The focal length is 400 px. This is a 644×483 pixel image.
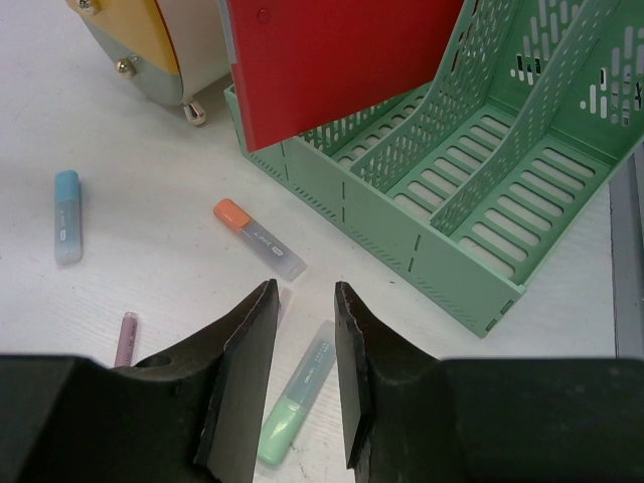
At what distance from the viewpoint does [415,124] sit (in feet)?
1.222

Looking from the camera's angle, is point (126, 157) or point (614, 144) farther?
point (126, 157)

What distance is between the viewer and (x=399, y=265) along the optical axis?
14.06 inches

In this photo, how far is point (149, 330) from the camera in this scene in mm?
353

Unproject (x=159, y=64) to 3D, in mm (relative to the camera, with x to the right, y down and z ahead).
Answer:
(-166, -186, 398)

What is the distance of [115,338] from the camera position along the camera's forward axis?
351mm

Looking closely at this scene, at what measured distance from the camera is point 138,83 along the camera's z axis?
48.8 cm

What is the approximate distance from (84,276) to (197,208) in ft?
0.423

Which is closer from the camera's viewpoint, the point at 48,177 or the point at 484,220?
the point at 484,220

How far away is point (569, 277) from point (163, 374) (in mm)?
393

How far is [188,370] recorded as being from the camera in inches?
2.58

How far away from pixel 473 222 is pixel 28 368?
40.1 cm

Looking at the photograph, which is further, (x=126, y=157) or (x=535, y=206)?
(x=126, y=157)

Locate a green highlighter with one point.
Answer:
(297, 397)

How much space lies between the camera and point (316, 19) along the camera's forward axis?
27.3 centimetres

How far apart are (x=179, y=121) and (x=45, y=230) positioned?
20.1 cm

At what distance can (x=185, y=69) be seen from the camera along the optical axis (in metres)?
0.397

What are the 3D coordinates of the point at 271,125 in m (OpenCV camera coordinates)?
(-0.041, -0.099, 0.318)
